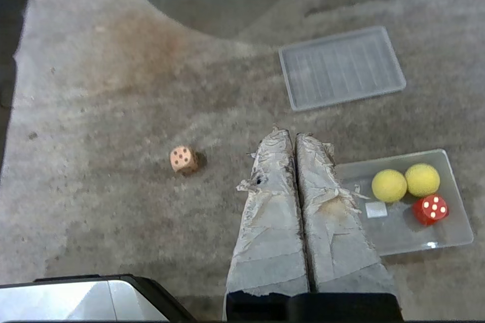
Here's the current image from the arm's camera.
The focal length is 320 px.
Let's figure out how wide the red die is. [mm] No need to be exact. Use a full sentence.
A gripper closing on the red die needs an opening of about 60mm.

Depth reading at the red die? [mm] No need to be exact. Use a full sentence.
The red die is at a depth of 599mm.

